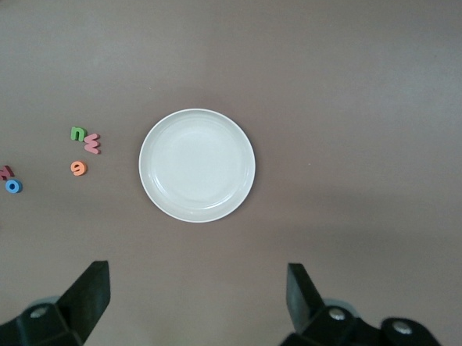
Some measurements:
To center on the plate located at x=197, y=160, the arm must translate left.
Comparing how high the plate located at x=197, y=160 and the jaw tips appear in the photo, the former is higher.
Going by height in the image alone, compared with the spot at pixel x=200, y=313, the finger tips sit higher.
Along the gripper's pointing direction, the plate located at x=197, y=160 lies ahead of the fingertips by 14.8 inches.
